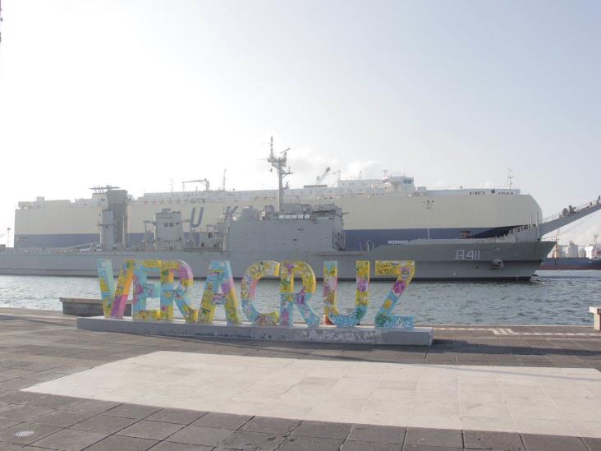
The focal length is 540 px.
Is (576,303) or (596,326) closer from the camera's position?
(596,326)

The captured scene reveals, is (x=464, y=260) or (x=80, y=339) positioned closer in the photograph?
(x=80, y=339)

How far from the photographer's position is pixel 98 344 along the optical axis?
923 centimetres

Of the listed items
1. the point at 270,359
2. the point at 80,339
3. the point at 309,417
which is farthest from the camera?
the point at 80,339

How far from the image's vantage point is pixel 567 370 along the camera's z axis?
6891 mm

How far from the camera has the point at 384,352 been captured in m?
8.38

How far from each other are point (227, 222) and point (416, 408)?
131 ft

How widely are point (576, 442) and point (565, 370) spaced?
2873mm

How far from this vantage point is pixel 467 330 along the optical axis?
1079 centimetres

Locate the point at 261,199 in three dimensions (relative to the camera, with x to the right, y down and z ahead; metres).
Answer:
(-4.77, -3.21, 66.19)

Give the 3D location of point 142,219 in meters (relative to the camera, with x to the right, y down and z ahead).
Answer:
(-19.78, -0.72, 67.69)

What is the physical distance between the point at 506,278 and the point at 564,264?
1675 inches

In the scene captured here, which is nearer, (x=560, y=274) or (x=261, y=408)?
(x=261, y=408)

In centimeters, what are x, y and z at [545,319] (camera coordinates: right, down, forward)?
(818, 315, 1806)

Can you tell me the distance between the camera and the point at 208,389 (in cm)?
610

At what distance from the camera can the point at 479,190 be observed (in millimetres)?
63312

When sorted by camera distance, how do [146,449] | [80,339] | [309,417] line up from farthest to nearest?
[80,339], [309,417], [146,449]

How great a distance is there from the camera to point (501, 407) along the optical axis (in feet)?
17.3

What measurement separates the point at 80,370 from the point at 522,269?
116 feet

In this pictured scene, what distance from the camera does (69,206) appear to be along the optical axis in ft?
230

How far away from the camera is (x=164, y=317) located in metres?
10.8

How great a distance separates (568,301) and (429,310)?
8.42m

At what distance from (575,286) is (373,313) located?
21.7m
